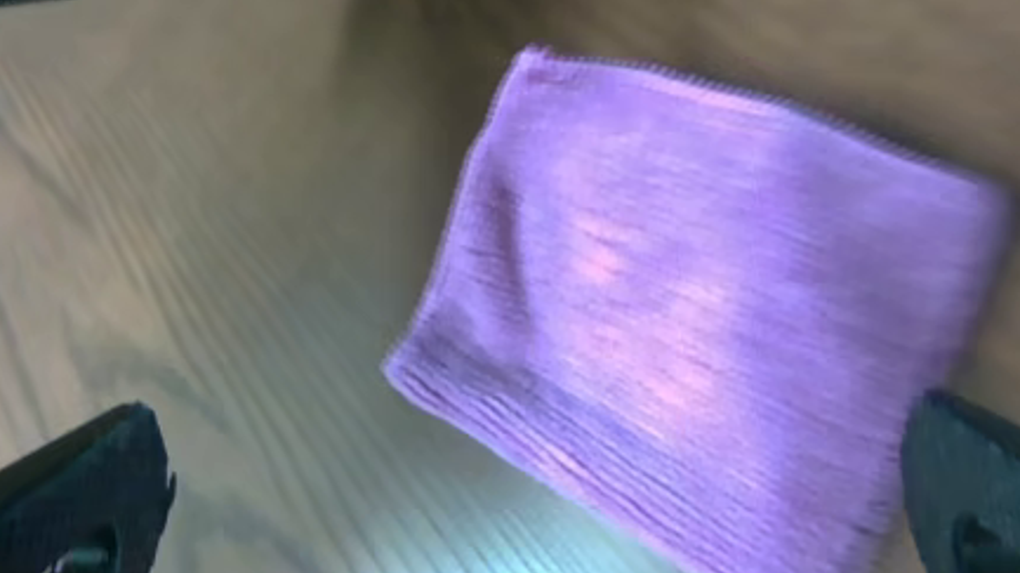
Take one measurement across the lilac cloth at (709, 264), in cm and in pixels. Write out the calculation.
Physical size: about 12.2 cm
Endpoints: (611, 517), (773, 102)
Size in the image = sqrt((773 - 611)^2 + (517 - 102)^2) = 445 px
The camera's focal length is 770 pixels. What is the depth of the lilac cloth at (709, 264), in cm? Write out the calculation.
Distance from the camera = focal length * physical size / size in the image = 770 * 12.2 / 445 = 21.1 cm
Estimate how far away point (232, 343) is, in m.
0.319
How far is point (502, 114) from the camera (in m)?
0.244
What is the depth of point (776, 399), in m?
0.197
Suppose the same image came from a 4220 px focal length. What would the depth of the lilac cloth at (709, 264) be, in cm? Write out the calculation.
Distance from the camera = focal length * physical size / size in the image = 4220 * 12.2 / 445 = 115.7 cm
